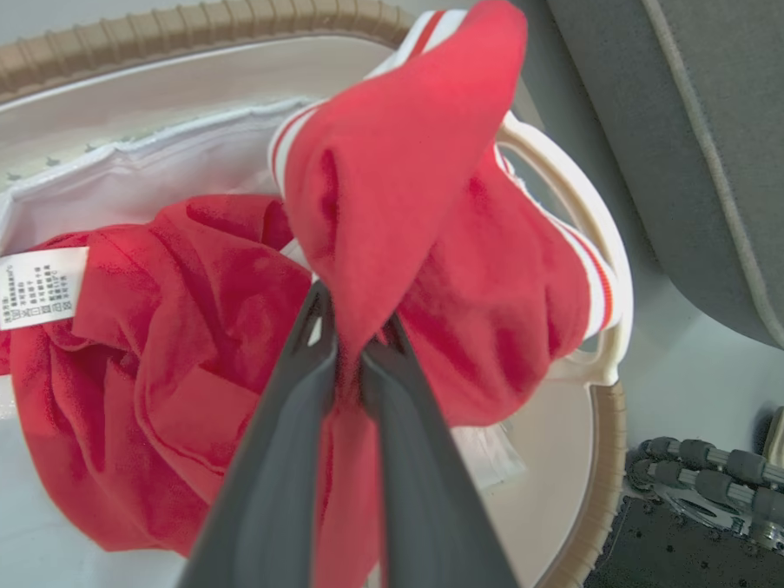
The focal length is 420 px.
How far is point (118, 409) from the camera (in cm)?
16.9
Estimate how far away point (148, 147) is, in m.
0.157
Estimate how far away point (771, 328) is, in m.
0.311
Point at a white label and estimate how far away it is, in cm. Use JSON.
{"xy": [41, 286], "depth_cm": 16.2}
